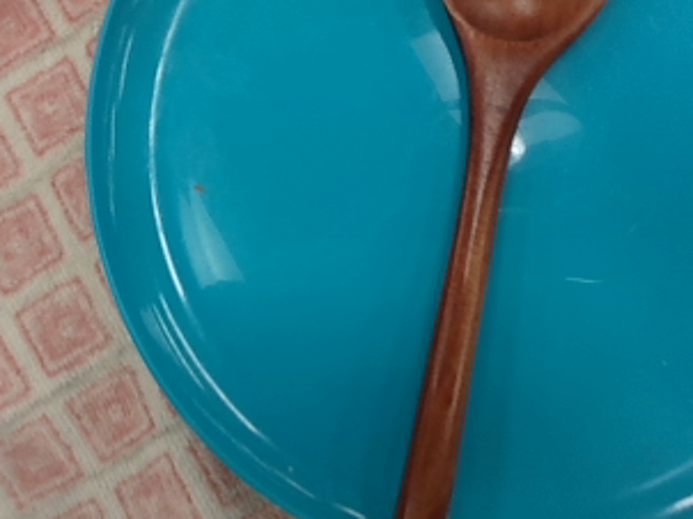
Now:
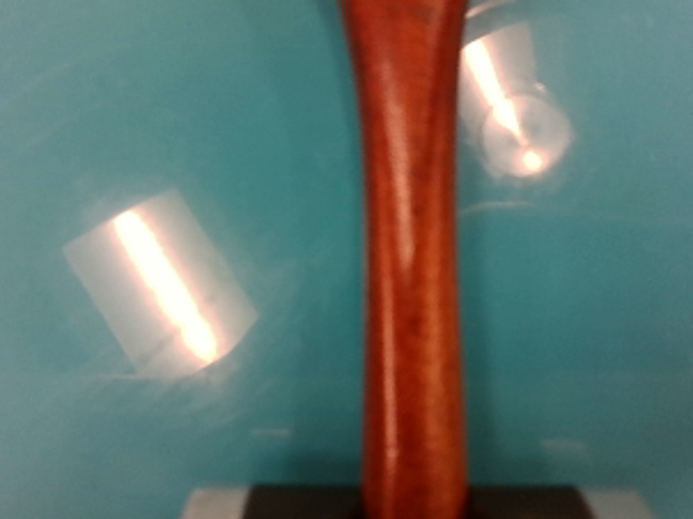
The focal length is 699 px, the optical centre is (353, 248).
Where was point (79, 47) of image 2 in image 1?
[291, 91]
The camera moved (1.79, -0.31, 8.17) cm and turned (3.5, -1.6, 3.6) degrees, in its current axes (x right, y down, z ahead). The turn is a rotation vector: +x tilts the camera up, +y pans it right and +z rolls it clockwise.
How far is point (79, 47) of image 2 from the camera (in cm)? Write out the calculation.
In image 1: (291, 91)
Lens distortion: small
Without the rotation = (291, 91) rotated by (-3.5, 1.6, -3.6) degrees = (303, 139)
Disparity in x = 303 - 79 = 224 px
Pixels from centre = 303 - 353 = -50 px
Depth = (focal length × move right - pixels from centre × move ahead) / disparity = (699 × 1.79 - (-50) × 8.17) / 224 = (1251.21 - (-408.5)) / 224 = 1659.71 / 224 = 7.4 cm
